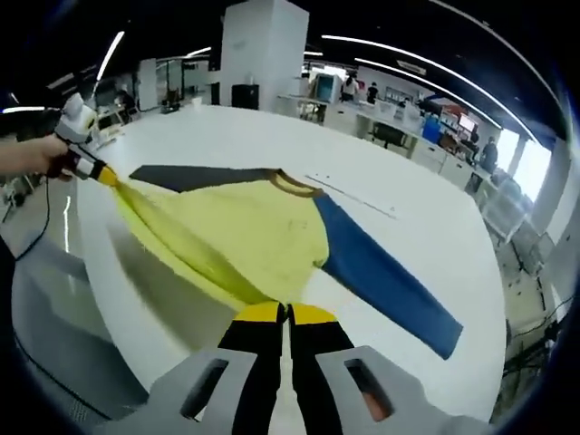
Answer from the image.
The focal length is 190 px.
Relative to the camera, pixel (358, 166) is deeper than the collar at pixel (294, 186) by one hundred fifty-seven millimetres.
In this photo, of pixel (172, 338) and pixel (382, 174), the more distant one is pixel (382, 174).
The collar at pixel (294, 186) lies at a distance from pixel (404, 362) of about four hundred thirty-five millimetres.
